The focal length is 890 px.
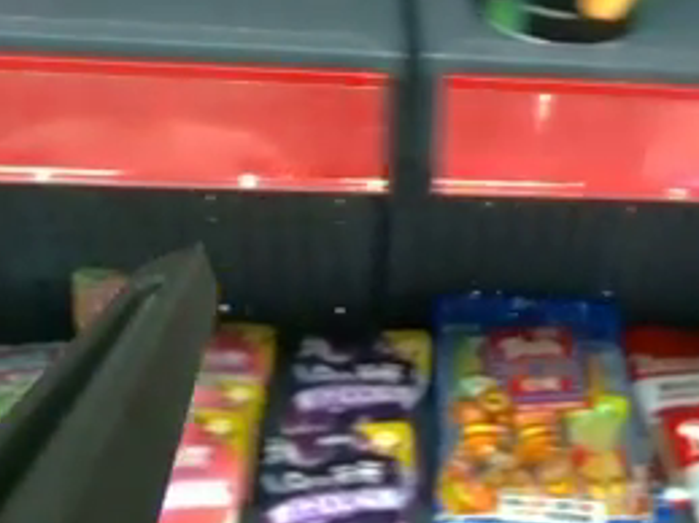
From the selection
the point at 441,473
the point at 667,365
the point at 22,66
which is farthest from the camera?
the point at 667,365

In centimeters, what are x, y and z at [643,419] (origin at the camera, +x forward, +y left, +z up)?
(67.5, -23.2, -12.5)

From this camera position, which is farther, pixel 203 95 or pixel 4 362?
pixel 4 362

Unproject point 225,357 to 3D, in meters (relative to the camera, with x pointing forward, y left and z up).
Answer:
(0.732, 0.095, -0.078)

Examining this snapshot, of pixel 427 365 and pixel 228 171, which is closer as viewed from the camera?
pixel 228 171

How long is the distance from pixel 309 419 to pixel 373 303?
0.412 feet

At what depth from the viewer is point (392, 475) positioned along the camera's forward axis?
2.119 feet

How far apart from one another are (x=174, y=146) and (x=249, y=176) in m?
0.03

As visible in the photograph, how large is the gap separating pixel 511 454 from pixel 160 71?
42.7 centimetres

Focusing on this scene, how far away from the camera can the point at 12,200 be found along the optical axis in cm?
72.9

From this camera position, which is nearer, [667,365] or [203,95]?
[203,95]

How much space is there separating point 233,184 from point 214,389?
0.41 m

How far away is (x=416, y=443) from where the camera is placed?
26.41 inches

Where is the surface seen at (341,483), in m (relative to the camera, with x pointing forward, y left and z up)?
(0.643, 0.004, -0.161)

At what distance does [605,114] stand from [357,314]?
486 mm

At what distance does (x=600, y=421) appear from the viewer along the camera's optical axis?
65.8 cm

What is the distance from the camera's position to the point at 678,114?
29.7 cm

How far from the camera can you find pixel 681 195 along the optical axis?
0.988 ft

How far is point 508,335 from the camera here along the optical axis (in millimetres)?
716

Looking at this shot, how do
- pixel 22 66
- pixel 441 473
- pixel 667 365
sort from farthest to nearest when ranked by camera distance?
pixel 667 365 > pixel 441 473 > pixel 22 66

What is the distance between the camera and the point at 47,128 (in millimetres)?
308

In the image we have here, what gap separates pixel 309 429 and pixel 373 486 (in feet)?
0.24

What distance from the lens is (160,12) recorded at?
323 millimetres
